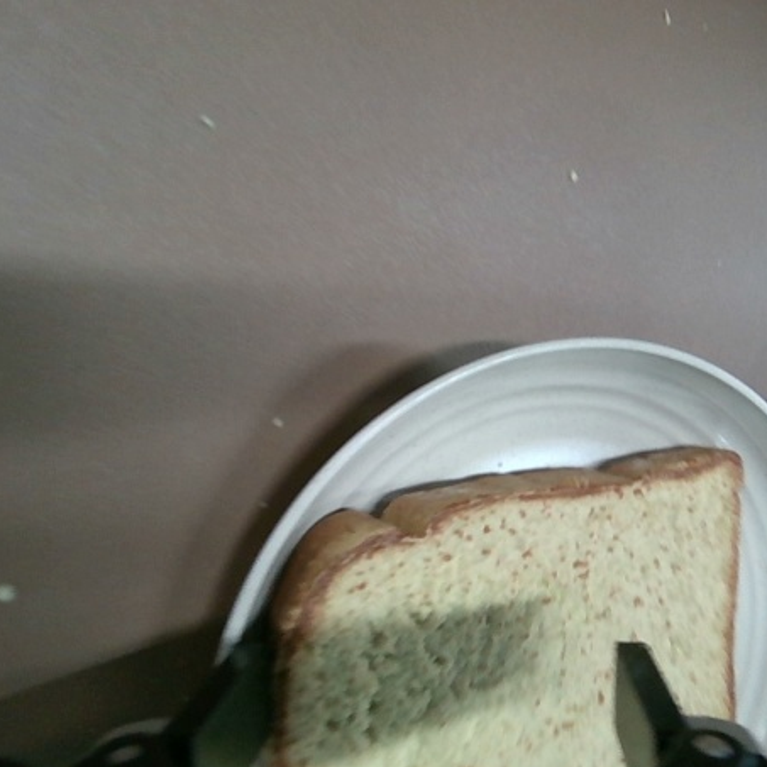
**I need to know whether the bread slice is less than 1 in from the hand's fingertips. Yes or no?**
Yes.

